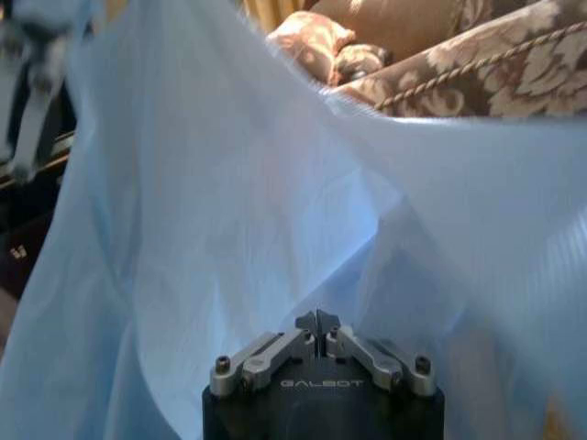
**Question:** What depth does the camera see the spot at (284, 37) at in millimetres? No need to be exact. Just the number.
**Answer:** 1036

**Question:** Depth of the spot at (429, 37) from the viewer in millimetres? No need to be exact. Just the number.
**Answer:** 1303

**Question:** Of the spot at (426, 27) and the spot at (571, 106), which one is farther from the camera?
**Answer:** spot at (426, 27)

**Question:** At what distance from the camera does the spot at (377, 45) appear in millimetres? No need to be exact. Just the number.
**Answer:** 1398

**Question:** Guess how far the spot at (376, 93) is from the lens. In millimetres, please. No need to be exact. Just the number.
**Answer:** 724

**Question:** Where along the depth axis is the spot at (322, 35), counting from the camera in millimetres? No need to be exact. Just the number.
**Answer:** 1165

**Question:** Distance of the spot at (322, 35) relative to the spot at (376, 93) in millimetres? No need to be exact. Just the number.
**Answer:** 552

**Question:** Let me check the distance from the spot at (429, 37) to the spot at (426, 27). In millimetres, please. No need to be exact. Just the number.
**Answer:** 35

